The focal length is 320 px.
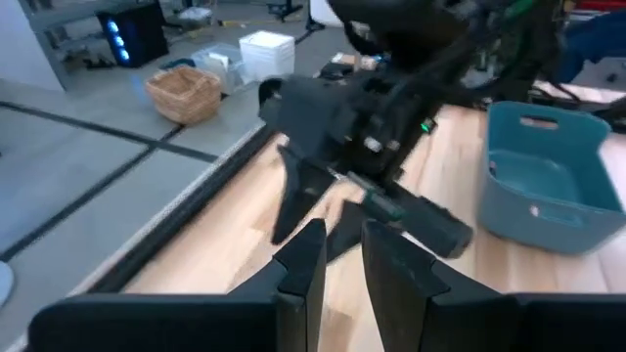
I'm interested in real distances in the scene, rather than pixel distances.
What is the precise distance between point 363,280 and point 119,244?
1666 mm

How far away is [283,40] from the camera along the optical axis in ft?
9.570

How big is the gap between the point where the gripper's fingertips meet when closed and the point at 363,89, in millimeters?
116

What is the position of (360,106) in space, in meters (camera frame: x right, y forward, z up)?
(0.025, 0.177, 0.041)

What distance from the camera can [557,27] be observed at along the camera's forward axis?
1.555ft

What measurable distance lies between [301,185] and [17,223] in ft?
7.390

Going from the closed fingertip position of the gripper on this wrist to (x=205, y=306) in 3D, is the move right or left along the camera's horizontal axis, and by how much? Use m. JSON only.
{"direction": "left", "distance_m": 0.022}

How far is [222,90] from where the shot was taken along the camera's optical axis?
2932mm

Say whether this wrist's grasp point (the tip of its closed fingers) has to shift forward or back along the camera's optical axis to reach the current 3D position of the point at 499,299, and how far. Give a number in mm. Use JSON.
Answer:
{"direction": "back", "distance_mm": 70}

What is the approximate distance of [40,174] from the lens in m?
2.104

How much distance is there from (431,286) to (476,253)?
1.136ft

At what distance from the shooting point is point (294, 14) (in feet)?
16.524

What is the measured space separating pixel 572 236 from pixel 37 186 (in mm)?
2655

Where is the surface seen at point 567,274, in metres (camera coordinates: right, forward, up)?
(0.271, 0.337, -0.102)

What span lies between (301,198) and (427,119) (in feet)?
0.368

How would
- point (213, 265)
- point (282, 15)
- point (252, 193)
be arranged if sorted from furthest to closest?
point (282, 15), point (252, 193), point (213, 265)

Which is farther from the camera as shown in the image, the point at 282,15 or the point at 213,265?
the point at 282,15

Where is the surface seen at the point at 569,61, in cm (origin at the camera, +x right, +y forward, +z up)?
(166.0, 205.2, 77.6)

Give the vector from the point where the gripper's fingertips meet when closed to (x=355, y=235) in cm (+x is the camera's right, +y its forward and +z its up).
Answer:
(1.7, 11.2, -2.0)

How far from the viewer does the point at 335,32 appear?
4.070m

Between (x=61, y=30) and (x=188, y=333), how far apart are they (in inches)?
197.00

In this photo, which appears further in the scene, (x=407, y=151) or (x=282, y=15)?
(x=282, y=15)

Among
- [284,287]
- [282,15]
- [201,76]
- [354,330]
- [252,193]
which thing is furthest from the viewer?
[282,15]

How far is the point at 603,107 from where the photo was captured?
1.793ft

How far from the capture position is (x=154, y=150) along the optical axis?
7.570 ft

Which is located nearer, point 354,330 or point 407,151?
point 407,151

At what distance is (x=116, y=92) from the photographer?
3.143 meters
